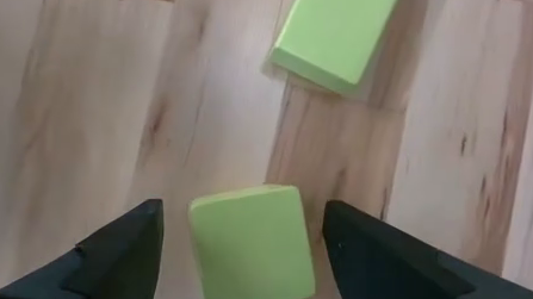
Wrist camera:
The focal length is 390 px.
Q: Looking at the fingertips, which is closer: the yellow-green cube at 252,247 or the yellow-green bar at 346,6?
A: The yellow-green cube.
